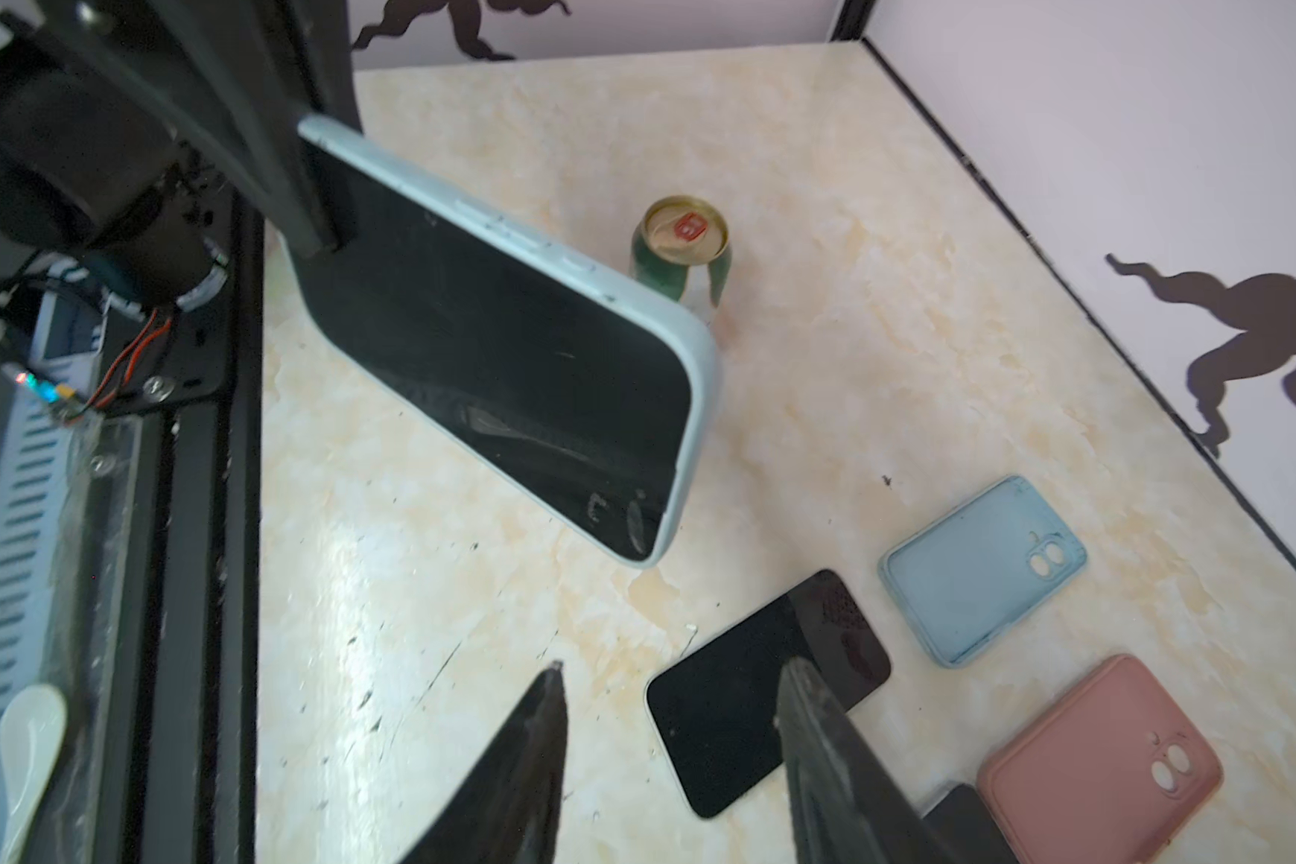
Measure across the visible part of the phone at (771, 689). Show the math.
True size ≈ 14.5 cm
Edges: (668, 757), (869, 625)
Size in pixels = √((869 − 668)² + (757 − 625)²) = 240 px
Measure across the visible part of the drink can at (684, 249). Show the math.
True size ≈ 6.2 cm
Edges: (640, 222), (728, 276)
Size in pixels = √((728 − 640)² + (276 − 222)²) = 103 px
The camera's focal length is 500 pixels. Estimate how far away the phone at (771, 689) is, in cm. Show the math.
Depth = focal length × true size / size in pixels = 500 × 14.5 / 240 = 30.2 cm
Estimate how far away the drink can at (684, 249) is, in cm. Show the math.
Depth = focal length × true size / size in pixels = 500 × 6.2 / 103 = 30.1 cm
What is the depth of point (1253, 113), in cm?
39.6
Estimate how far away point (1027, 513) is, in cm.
37.9
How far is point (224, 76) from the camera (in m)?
0.11
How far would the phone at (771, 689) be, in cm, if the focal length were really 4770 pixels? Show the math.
Depth = focal length × true size / size in pixels = 4770 × 14.5 / 240 = 288.2 cm
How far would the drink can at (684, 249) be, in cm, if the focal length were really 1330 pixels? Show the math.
Depth = focal length × true size / size in pixels = 1330 × 6.2 / 103 = 80.1 cm
